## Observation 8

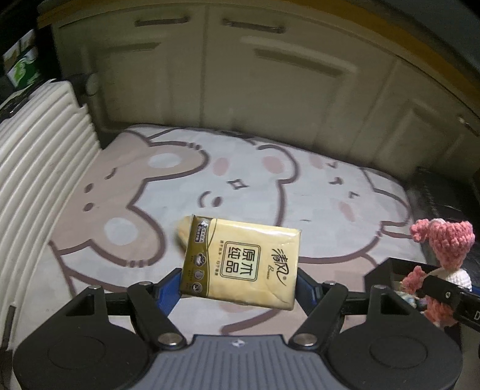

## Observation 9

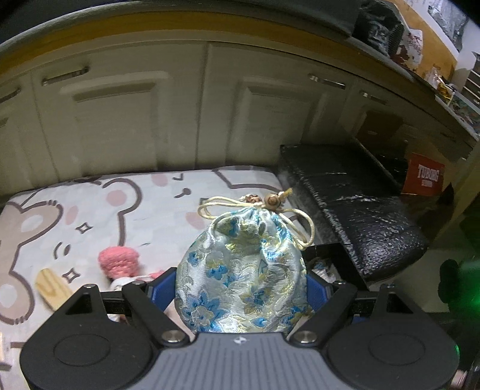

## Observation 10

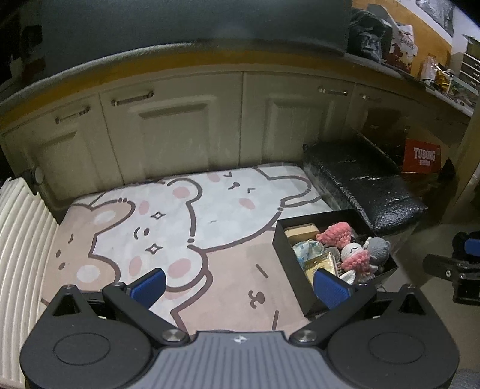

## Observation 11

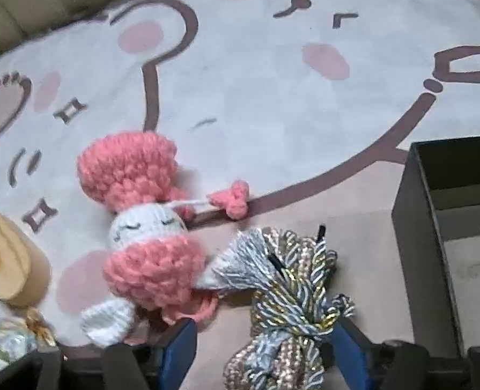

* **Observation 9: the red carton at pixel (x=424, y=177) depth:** 452 millimeters
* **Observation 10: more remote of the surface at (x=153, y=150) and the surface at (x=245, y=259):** The surface at (x=153, y=150)
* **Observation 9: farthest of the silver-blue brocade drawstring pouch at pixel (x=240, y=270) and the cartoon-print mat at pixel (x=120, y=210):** The cartoon-print mat
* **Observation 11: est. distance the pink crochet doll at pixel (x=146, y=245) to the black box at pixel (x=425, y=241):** 129 millimeters
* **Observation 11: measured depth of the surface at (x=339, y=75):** 278 millimeters
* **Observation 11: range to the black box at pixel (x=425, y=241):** 155 millimeters
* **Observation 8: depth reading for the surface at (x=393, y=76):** 326 millimeters
